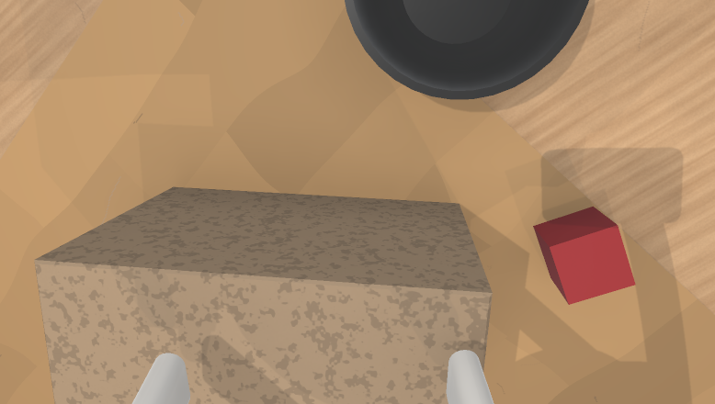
Depth-wise, which is further back, the point at x=179, y=304 or the block at x=584, y=254?
=> block at x=584, y=254
whether the bowl at x=464, y=28 is farther from the viewer than the box at x=266, y=304
=> Yes.
How far from the box at x=266, y=304 is the bowl at x=464, y=28 (cm)? Leave out the unit.
=> 12.9
